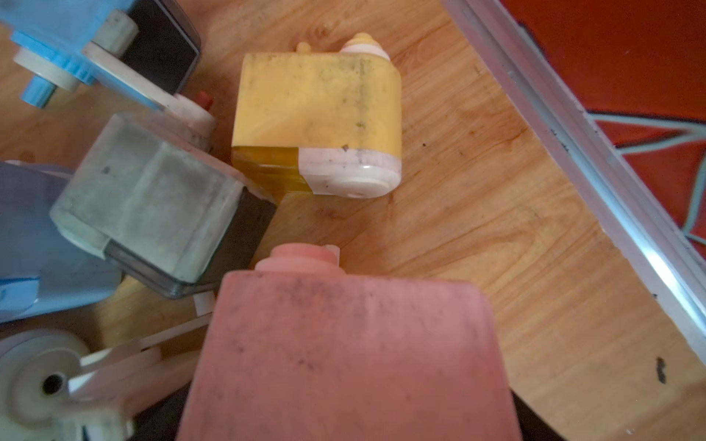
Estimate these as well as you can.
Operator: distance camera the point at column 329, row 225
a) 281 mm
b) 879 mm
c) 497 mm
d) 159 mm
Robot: d
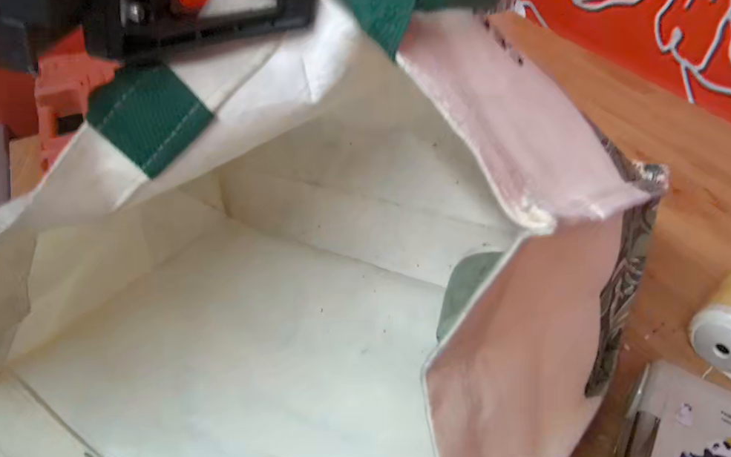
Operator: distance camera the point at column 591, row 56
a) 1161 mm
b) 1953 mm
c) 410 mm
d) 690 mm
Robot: d
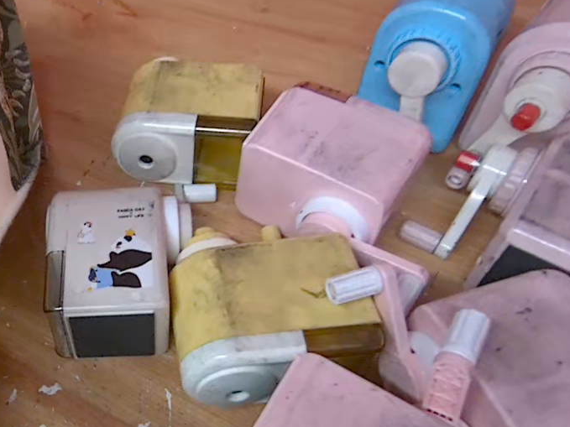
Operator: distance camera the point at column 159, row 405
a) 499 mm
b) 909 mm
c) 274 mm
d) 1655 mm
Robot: c
